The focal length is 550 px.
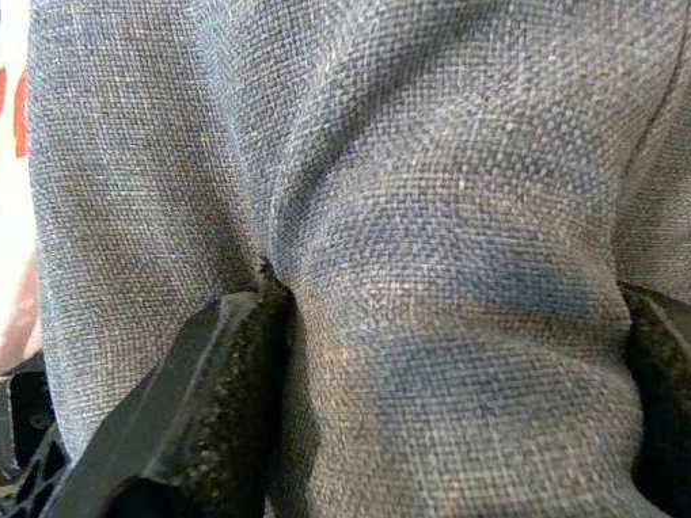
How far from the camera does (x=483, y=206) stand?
0.216ft

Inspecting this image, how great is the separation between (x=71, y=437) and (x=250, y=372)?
46mm

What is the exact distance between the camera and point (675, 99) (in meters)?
0.07

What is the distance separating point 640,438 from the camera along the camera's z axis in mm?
68

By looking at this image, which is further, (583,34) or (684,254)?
(684,254)

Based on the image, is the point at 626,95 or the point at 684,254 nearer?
the point at 626,95

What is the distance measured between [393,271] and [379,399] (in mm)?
16

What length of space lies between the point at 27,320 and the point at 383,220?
0.59 m

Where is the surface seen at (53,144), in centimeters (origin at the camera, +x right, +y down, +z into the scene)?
(-5.4, -2.1, 10.4)

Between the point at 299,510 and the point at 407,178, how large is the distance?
0.05 metres

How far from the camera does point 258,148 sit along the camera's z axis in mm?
91

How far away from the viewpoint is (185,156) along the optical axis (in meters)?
0.10

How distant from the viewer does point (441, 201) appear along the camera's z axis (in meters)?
0.07

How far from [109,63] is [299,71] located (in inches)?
1.69

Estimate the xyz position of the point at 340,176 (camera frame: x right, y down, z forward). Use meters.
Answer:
(-0.001, -0.011, 0.076)

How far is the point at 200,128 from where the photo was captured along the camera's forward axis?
0.331 feet

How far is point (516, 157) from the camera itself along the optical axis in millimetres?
66

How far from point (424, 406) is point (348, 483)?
0.01 metres

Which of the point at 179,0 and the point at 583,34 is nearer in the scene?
the point at 583,34

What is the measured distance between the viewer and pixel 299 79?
82 mm

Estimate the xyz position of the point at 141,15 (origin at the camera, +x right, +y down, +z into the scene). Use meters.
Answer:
(-0.037, -0.044, 0.101)
